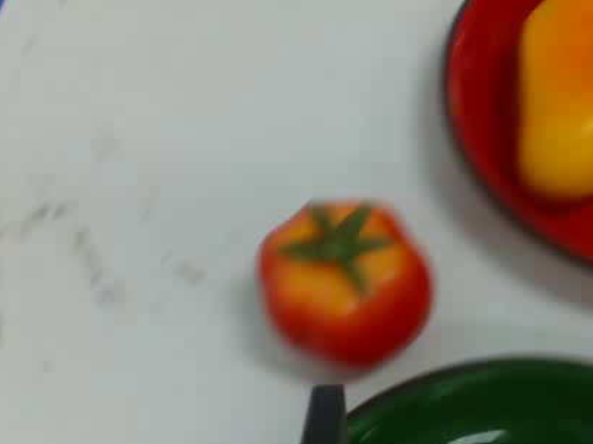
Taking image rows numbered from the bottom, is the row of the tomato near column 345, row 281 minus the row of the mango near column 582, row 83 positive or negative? Negative.
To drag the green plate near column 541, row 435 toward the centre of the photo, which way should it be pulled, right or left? Left.
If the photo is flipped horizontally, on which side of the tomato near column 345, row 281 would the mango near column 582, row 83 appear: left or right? Left.
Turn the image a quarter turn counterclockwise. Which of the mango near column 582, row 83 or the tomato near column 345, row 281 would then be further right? The tomato.
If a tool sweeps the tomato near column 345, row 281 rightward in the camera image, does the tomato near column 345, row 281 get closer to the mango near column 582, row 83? Yes.
